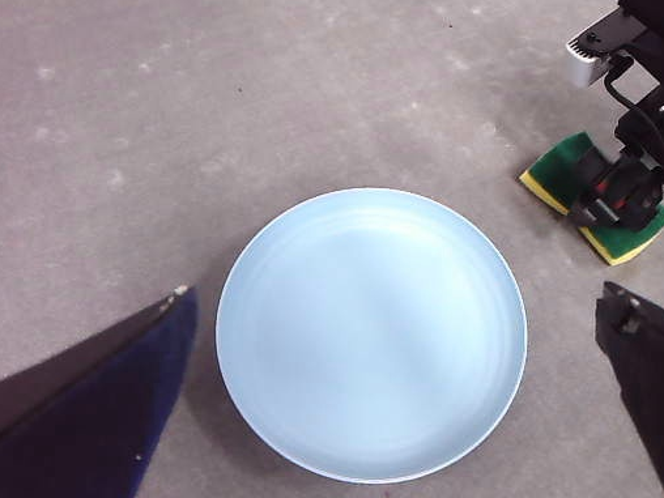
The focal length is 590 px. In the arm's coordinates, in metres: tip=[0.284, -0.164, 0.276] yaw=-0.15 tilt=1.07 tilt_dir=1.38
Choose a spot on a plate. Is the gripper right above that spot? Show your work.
Plate: pixel (373, 333)
Going straight down, the gripper lands: below the image
Offset right in the image ~ 0.001 m
Offset up in the image ~ 0.118 m
Image right, in the arm's axes = (cos(yaw), sin(yaw)) = (cos(-0.15), sin(-0.15)) = (0.989, -0.149)
Image up, in the arm's axes = (-sin(yaw), cos(yaw)) = (0.149, 0.989)
Move = offset right * image right + offset up * image up = 0.001 * (0.989, -0.149) + 0.118 * (0.149, 0.989) = (0.019, 0.117) m
Target = tip + move = (0.284, -0.164) + (0.019, 0.117) = (0.303, -0.047) m
Distance to move = sqrt(0.019**2 + 0.117**2) = 0.119 m
Lined up (within 0.02 m)? 0.119 >= 0.02, so no
